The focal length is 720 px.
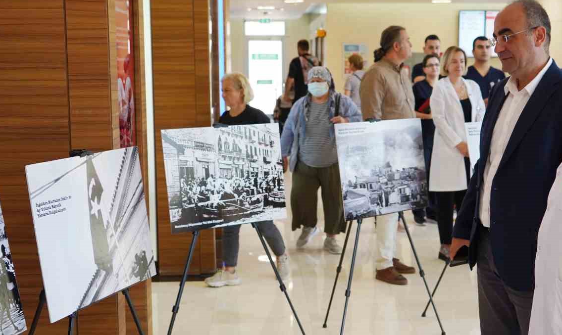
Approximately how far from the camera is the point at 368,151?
4.50 m

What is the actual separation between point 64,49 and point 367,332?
8.90ft

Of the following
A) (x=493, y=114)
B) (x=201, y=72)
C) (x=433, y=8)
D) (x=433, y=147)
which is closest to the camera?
(x=493, y=114)

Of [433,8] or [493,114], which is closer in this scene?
[493,114]

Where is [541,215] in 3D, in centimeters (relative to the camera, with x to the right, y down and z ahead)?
(94, 17, 257)

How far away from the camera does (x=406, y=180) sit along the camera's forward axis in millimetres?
4701

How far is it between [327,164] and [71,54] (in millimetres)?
3746

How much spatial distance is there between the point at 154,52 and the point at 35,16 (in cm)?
274

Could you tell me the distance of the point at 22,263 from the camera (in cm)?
301

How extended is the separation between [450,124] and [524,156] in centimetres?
366

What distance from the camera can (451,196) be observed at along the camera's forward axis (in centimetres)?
640

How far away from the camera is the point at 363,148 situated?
4.47 metres

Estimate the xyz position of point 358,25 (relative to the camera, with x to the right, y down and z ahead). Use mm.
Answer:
(2022, -3691, 18793)

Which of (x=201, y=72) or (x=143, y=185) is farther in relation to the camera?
(x=201, y=72)

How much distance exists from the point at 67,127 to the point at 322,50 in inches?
666

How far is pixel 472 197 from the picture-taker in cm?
305

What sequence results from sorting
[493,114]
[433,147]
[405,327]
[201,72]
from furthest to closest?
[433,147] > [201,72] > [405,327] > [493,114]

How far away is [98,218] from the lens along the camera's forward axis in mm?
2787

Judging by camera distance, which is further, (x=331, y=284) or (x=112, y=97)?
(x=331, y=284)

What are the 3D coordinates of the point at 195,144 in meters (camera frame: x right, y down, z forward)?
(-0.48, -0.13, 4.03)

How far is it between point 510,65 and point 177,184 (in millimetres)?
2009

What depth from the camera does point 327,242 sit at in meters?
6.99

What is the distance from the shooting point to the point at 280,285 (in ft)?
13.3
